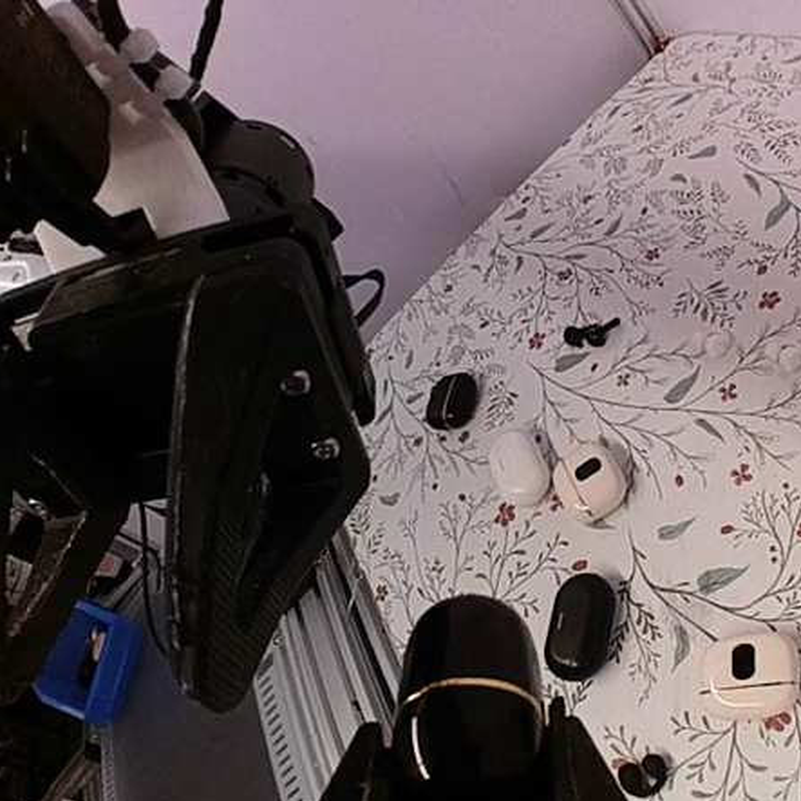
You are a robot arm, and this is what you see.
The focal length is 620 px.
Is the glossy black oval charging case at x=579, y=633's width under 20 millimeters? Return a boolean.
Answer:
false
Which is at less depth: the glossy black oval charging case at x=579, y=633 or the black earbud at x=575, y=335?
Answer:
glossy black oval charging case
